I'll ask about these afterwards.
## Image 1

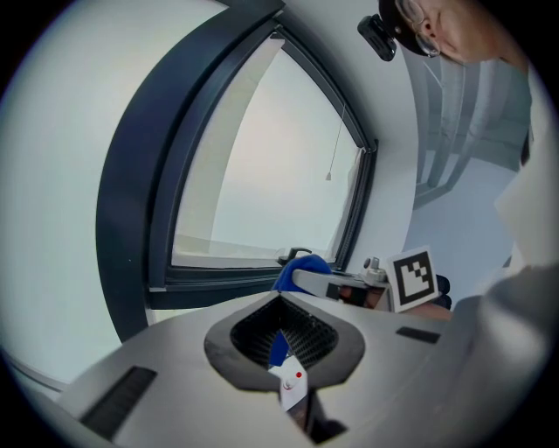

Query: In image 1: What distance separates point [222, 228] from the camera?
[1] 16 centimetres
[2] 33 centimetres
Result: 2
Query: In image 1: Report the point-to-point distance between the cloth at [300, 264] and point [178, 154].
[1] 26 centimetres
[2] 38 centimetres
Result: 1
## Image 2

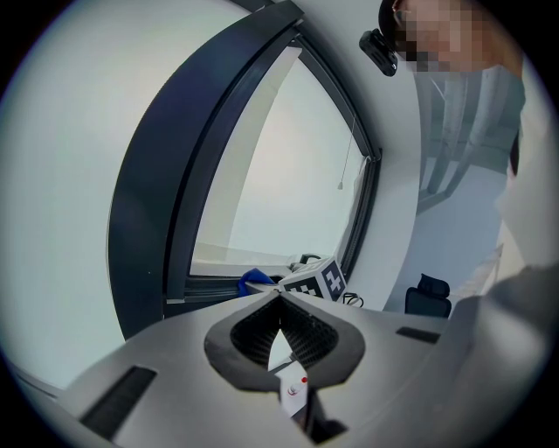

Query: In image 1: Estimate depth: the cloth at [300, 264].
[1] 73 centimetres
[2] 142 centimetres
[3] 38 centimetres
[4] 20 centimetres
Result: 4
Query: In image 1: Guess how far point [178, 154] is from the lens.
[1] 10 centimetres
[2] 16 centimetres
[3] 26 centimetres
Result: 2
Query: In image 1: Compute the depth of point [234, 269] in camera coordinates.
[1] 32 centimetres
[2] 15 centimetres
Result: 1
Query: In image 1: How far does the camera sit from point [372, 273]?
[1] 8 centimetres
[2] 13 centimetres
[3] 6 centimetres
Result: 2
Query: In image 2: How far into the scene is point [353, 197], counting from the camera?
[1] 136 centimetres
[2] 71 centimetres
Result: 2
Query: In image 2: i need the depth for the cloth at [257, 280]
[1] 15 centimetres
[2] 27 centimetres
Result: 2
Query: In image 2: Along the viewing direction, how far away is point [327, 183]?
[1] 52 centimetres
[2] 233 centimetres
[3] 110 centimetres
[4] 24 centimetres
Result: 1
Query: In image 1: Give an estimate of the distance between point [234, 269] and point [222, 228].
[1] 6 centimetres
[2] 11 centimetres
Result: 2
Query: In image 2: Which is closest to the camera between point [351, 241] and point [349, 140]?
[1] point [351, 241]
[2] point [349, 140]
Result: 2
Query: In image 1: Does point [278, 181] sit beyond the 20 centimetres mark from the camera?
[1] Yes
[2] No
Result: 1
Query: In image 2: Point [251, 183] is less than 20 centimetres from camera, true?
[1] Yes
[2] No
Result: 2
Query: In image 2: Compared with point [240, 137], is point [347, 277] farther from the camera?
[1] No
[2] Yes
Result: 2
